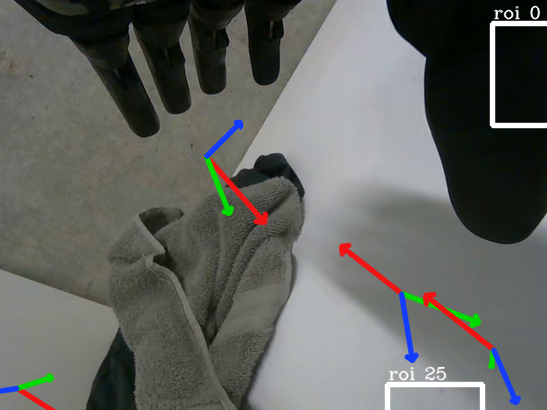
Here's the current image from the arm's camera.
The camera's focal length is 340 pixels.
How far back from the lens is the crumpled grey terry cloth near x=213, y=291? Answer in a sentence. In this image, the depth of the crumpled grey terry cloth near x=213, y=291 is roughly 0.339 meters.
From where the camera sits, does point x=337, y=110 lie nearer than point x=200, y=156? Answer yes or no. yes
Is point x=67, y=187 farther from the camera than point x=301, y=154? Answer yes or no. yes
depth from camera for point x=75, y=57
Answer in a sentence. Point x=75, y=57 appears at a camera distance of 0.557 meters.
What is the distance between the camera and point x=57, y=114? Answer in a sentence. The distance from the camera to point x=57, y=114 is 0.566 meters.
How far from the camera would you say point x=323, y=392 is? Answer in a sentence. The z-distance from the camera to point x=323, y=392 is 0.218 meters.
